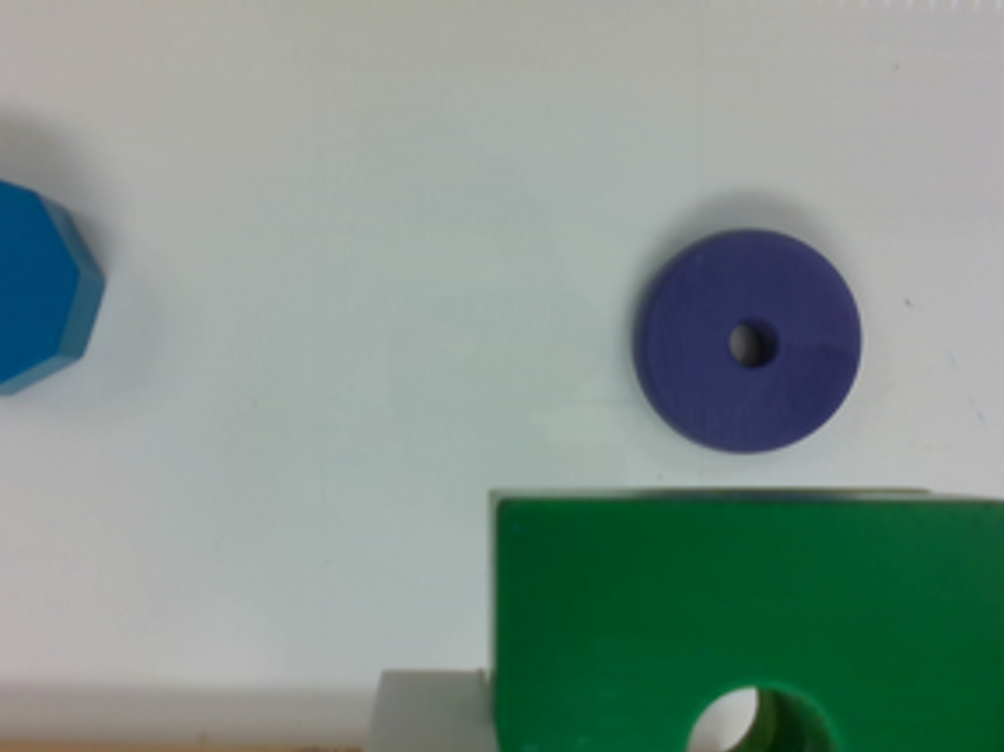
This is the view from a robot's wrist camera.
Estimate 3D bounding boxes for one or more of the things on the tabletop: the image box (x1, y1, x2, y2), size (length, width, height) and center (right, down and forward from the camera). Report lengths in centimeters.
- purple round disc: [633, 231, 861, 451], [7.6, 7.4, 1.5], [8.4, -1.2, 38.4] cm

